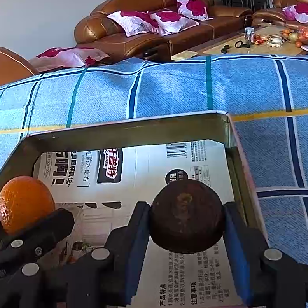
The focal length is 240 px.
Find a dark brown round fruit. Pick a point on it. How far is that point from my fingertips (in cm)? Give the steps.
Where the fingertips would meet: pixel (185, 212), depth ≈ 12.9 cm
Dark brown round fruit: pixel (187, 217), depth ≈ 10.4 cm
Ahead = object depth - fingertip depth = 10.4 - 12.9 = -2.5 cm
Right of the fingertips ≈ 0.0 cm
Down from the fingertips ≈ -0.5 cm
Total distance = √(ahead² + right² + down²) = √((-2.5)² + 0.0² + (-0.5)²) = 2.5 cm
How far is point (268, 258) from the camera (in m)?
0.07
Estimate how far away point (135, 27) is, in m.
1.90
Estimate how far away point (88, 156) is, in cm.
21.9
